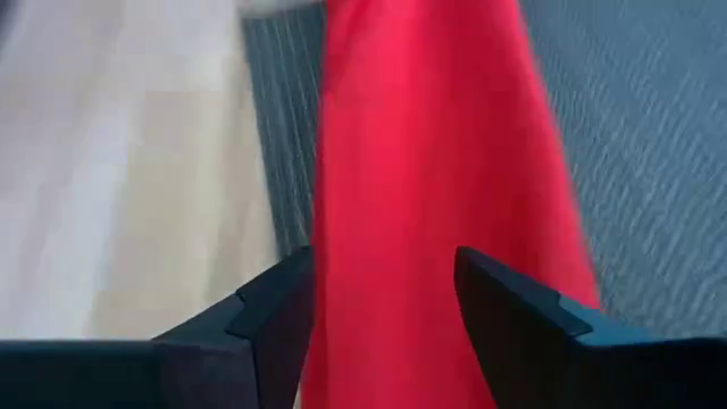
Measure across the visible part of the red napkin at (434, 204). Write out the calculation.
Physical span ≈ 12.2 cm
Edges: (316, 204), (574, 204)
Span in pixels = 574 − 316 = 258 px
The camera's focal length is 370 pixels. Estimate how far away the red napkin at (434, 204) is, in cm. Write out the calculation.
Depth = focal length × physical span ÷ span in pixels = 370 × 12.2 ÷ 258 = 17.5 cm
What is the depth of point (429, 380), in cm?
14.9
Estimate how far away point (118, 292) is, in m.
0.17
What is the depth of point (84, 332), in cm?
16.8
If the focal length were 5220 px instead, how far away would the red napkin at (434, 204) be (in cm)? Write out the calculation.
Depth = focal length × physical span ÷ span in pixels = 5220 × 12.2 ÷ 258 = 246.8 cm
